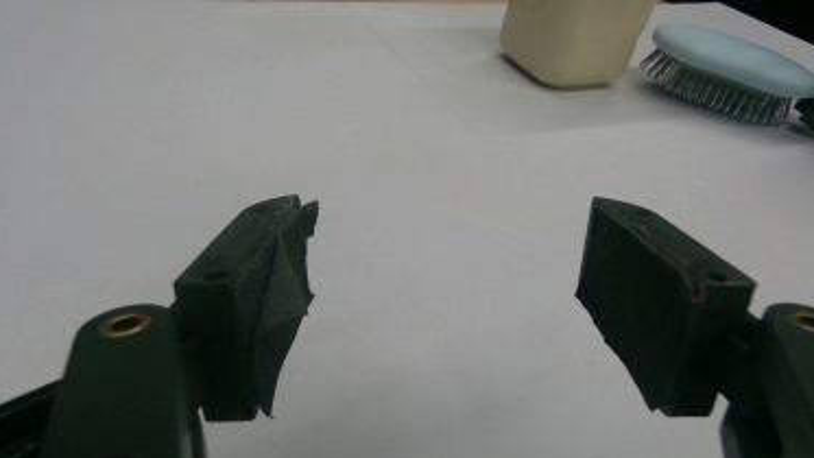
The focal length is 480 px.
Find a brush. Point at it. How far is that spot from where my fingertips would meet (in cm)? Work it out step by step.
Where the fingertips would meet: pixel (442, 241), depth ≈ 10.8 cm
Brush: pixel (712, 68), depth ≈ 31.9 cm
Forward = object depth − fingertip depth = 31.9 − 10.8 = 21.1 cm
Right of the fingertips ≈ 19.3 cm
Down from the fingertips ≈ -12.7 cm
Straight-line distance = √(forward² + right² + down²) = √(21.1² + 19.3² + (-12.7)²) = 31.3 cm
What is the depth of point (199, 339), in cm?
7.6
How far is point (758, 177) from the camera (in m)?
0.295
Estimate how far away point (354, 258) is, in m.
0.191
